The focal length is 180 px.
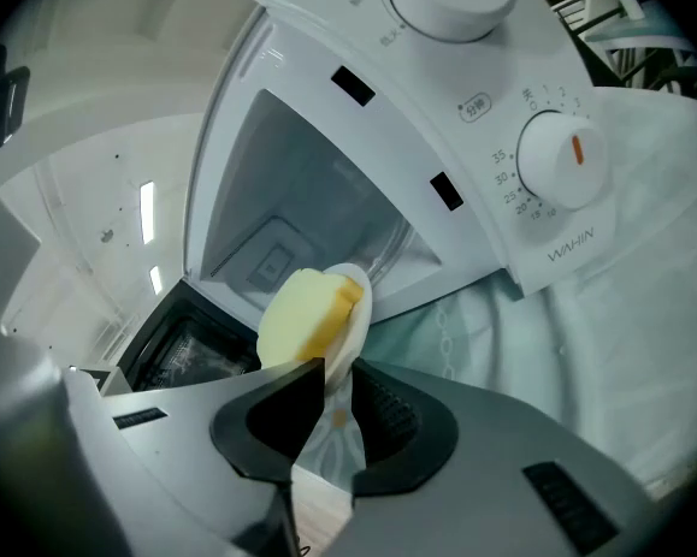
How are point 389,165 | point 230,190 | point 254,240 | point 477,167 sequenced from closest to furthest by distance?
point 477,167
point 389,165
point 230,190
point 254,240

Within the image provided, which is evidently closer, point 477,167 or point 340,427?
point 477,167

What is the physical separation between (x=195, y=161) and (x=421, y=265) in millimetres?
216

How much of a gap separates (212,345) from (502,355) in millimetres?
354

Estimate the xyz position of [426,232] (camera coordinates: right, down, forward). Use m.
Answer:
(0.054, -0.031, 0.118)

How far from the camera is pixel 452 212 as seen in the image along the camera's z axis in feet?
0.34

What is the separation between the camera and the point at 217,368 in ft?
0.78

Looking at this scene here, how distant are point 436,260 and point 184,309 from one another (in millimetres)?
336

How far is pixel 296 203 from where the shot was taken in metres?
0.39

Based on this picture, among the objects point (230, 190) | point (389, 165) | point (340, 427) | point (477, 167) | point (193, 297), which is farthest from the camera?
point (193, 297)

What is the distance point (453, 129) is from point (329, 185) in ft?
1.08

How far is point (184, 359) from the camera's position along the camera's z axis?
0.674 ft

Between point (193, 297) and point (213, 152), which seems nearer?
point (213, 152)

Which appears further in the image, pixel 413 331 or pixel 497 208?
pixel 413 331

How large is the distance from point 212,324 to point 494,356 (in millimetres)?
347

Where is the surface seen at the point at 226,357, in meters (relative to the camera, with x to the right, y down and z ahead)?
(-0.194, 0.130, 0.249)

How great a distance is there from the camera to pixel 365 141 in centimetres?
8.5

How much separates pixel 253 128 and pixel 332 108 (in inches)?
2.51

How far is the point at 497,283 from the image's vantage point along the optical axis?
0.14m

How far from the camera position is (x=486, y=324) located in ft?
0.42

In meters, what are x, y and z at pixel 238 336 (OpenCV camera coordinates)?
(-0.178, 0.096, 0.266)

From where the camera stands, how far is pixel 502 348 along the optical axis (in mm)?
108

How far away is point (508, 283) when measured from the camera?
0.13 meters
